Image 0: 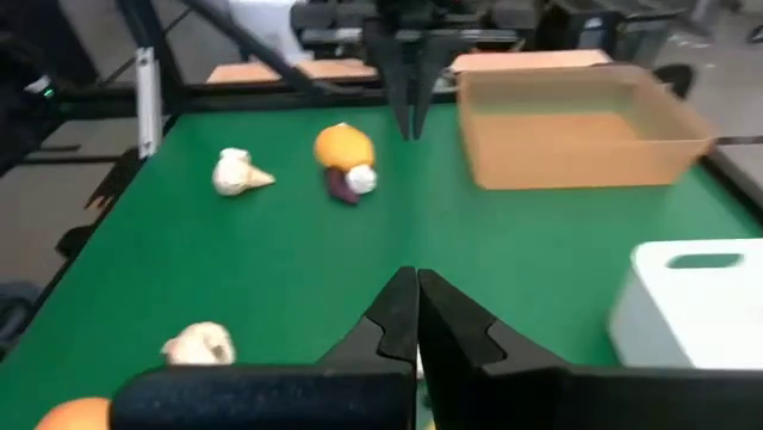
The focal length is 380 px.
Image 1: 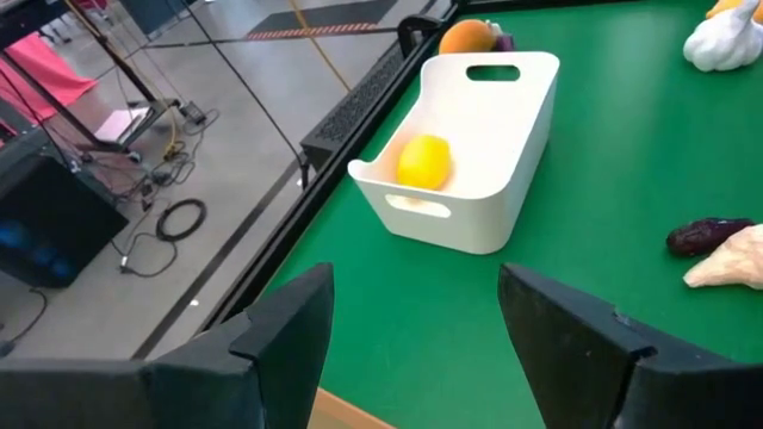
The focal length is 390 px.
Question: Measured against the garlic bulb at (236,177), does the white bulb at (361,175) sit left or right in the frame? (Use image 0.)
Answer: right

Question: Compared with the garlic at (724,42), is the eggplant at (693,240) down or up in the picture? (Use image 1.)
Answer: down

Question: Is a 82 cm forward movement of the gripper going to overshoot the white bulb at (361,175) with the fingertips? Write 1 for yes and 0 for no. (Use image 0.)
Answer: 1

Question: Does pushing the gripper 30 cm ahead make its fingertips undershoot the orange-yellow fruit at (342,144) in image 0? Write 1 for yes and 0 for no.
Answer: 1

